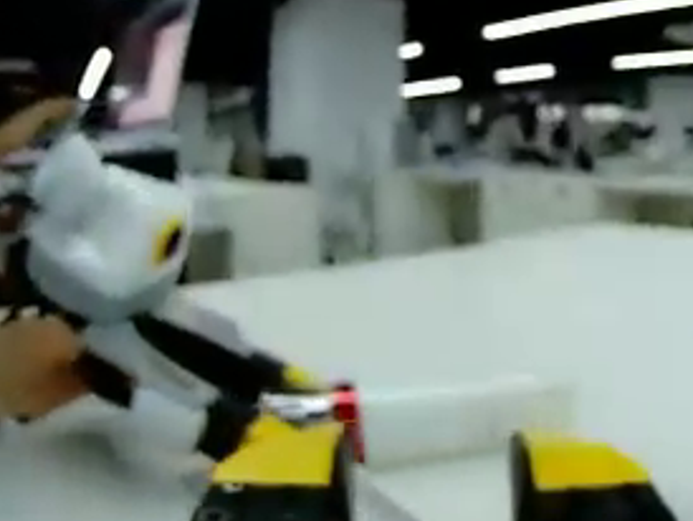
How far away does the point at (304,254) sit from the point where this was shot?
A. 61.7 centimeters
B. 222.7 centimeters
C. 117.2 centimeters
B. 222.7 centimeters
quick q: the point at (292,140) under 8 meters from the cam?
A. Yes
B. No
A. Yes
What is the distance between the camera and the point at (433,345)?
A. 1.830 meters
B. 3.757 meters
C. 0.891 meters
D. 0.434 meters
D. 0.434 meters
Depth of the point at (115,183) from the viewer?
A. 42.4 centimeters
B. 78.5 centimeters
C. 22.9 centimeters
C. 22.9 centimeters
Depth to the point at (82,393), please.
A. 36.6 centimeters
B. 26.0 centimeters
B. 26.0 centimeters
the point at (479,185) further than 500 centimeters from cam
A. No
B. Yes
A. No
